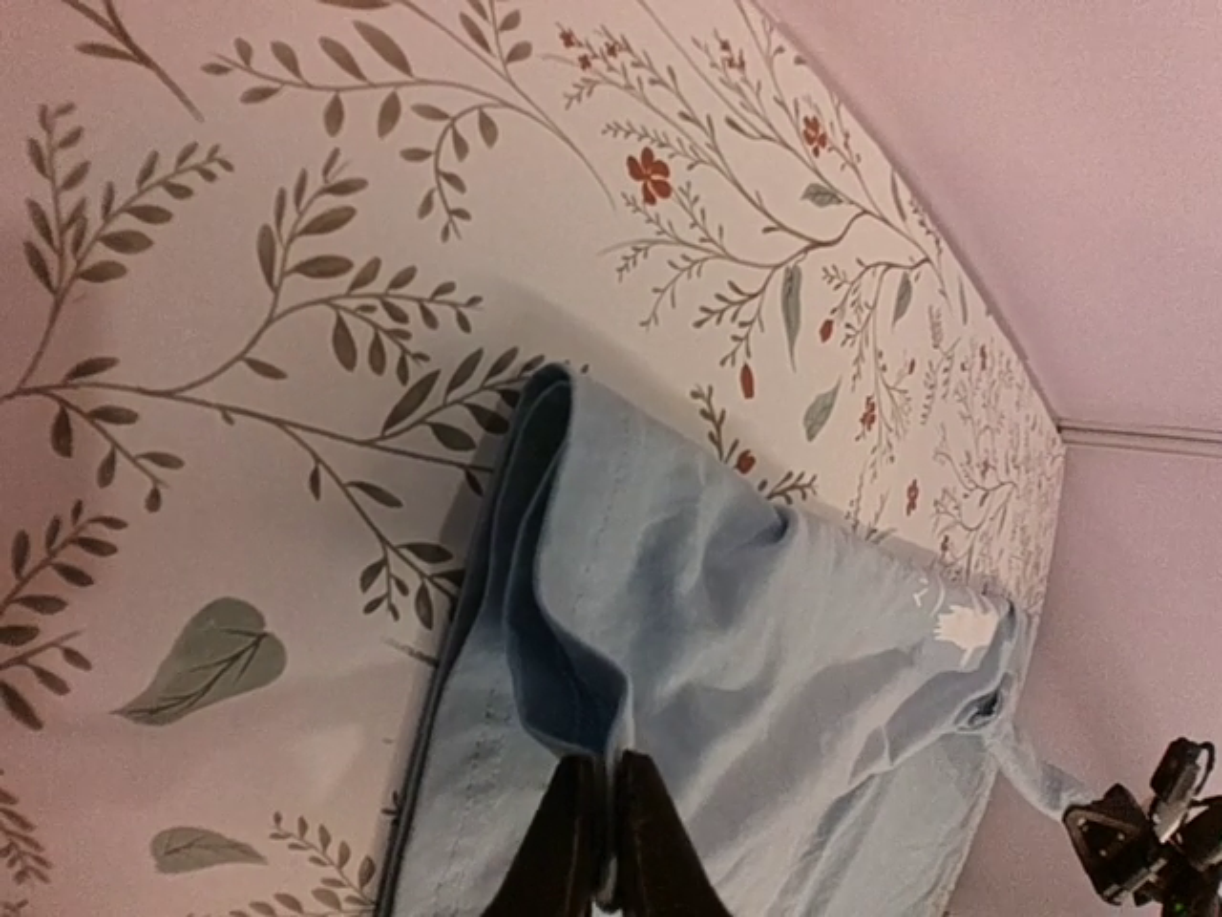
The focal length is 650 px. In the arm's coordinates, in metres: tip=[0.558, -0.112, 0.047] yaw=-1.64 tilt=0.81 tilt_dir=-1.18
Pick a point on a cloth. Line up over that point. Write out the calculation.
Cloth: pixel (816, 688)
Where the gripper would land: (463, 686)
Offset right in the image ≈ 0.152 m
Offset up in the image ≈ -0.059 m
Image right, in the arm's axes = (cos(yaw), sin(yaw)) = (cos(-1.64), sin(-1.64)) = (-0.069, -0.998)
Image up, in the arm's axes = (-sin(yaw), cos(yaw)) = (0.998, -0.069)
Move = offset right × image right + offset up × image up = 0.152 × (-0.069, -0.998) + (-0.059) × (0.998, -0.069) = (-0.069, -0.148) m
New position = tip + move = (0.558, -0.112) + (-0.069, -0.148) = (0.489, -0.260) m
Distance to move = √((-0.069)² + (-0.148)²) = 0.163 m
Lined up before the move (within 0.02 m)? 0.163 ≥ 0.02, so no
